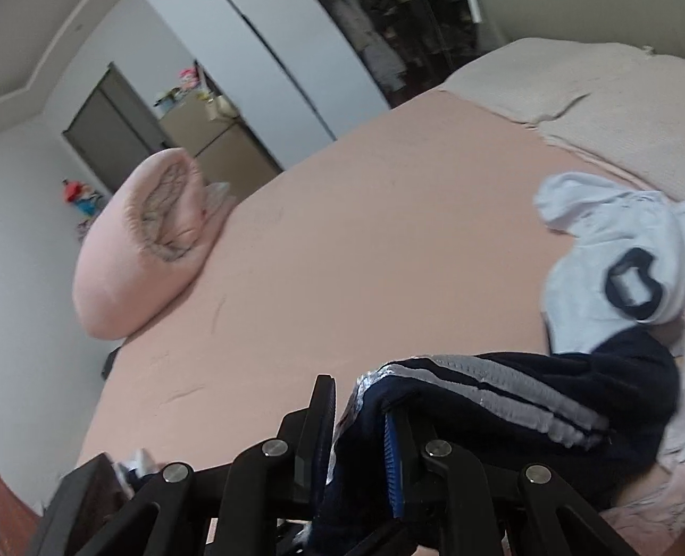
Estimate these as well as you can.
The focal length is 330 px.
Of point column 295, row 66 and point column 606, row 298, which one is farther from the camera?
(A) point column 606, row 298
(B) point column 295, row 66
(B)
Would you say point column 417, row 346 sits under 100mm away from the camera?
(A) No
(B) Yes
(A)
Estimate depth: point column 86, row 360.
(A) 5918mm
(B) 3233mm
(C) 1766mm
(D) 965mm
(C)
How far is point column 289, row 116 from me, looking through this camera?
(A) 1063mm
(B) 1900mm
(B)
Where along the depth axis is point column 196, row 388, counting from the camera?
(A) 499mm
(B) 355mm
(A)
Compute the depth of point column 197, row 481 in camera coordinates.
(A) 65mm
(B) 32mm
(A)
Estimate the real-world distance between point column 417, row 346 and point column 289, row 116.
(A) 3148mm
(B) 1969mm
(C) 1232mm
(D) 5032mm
(B)
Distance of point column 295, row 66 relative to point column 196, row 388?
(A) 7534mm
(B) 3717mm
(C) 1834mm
(C)
